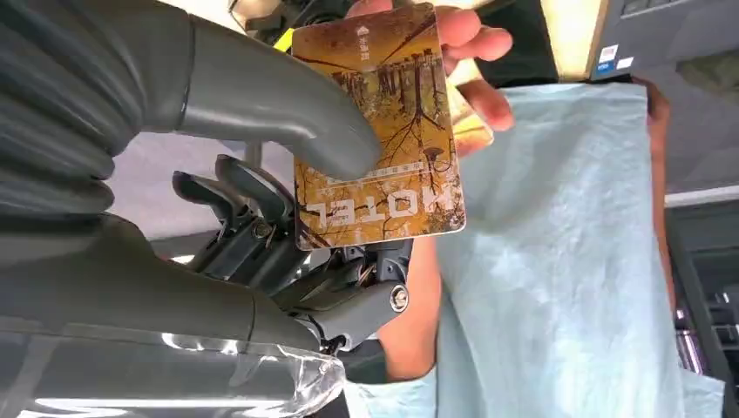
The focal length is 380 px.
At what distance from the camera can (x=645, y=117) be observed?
44.8 centimetres

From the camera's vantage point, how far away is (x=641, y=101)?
44.9cm

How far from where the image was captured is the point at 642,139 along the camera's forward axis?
0.444 m

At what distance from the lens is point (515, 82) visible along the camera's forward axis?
495 mm
